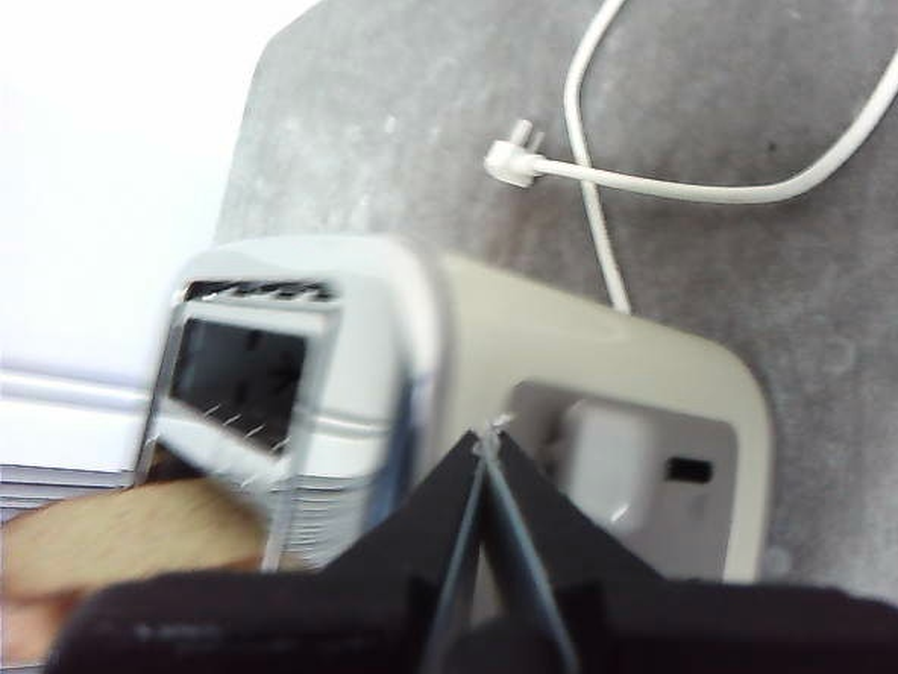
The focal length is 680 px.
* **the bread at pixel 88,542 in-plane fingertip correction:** 5.0 in left, 2.8 in down
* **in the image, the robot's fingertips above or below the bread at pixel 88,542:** above
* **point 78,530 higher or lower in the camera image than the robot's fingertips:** lower
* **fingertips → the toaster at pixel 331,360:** 3.1 in
